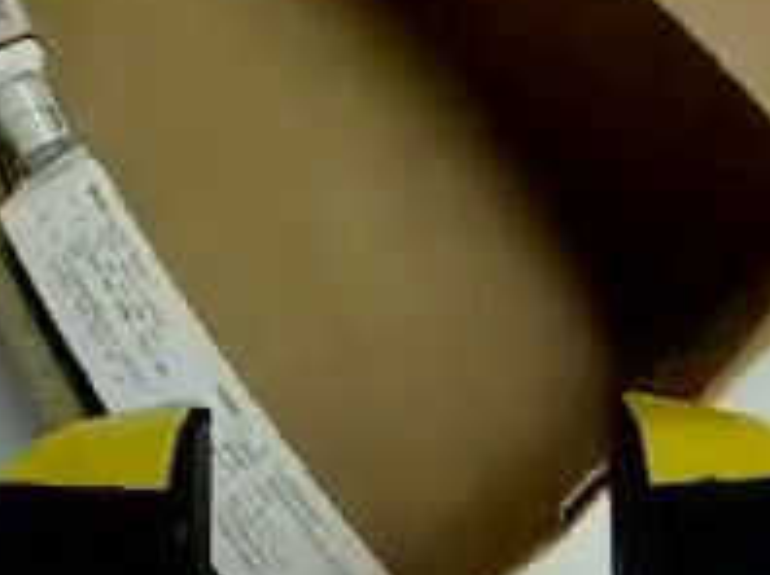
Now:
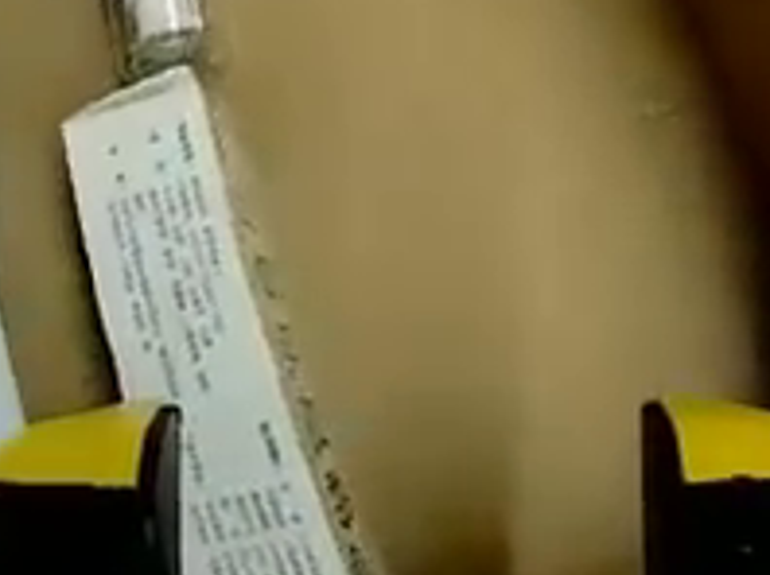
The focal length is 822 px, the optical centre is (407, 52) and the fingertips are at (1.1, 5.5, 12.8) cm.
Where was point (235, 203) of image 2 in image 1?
[144, 234]
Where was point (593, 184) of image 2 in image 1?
[410, 191]
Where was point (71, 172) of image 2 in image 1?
[12, 243]
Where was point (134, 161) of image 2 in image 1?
[60, 220]
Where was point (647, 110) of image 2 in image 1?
[433, 125]
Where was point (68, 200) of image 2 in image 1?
[14, 266]
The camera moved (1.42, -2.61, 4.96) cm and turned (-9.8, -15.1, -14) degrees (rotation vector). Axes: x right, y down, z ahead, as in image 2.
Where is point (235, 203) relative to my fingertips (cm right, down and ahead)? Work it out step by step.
In image 1: (144, 234)
Lens distortion: large, but it has little effect on this depth
Without the rotation = (144, 234) rotated by (9.8, 15.1, 14) degrees = (353, 47)
Shift in y = 47 − 203 = -156 px
Pixels from centre = 47 − 52 = -5 px
Depth = (focal length × move down − pixels from centre × move ahead) ÷ shift = (822 × (-2.61) − (-5) × 4.96) ÷ (-156) = (-2145.42 − (-24.8)) ÷ (-156) = -2120.62 ÷ (-156) = 13.6 cm
Right of the camera ≈ -3.0 cm
Down from the camera ≈ 2.6 cm
Offset = (right, down, depth) − fingertips = (-3.0, 2.6, 13.6) − (1.1, 5.5, 12.8) = (-4.1, -2.9, 0.8) cm
Between the fingers? no
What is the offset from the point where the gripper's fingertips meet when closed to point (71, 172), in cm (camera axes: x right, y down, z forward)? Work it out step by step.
In image 1: (12, 243)
Lens distortion: too large to triangulate
Depth by eye ≈ 13.7 cm
Right of the camera ≈ -6.0 cm
Down from the camera ≈ 2.2 cm
Offset = (right, down, depth) − fingertips = (-6.0, 2.2, 13.7) − (1.1, 5.5, 12.8) = (-7.1, -3.3, 0.9) cm
Between the fingers? no
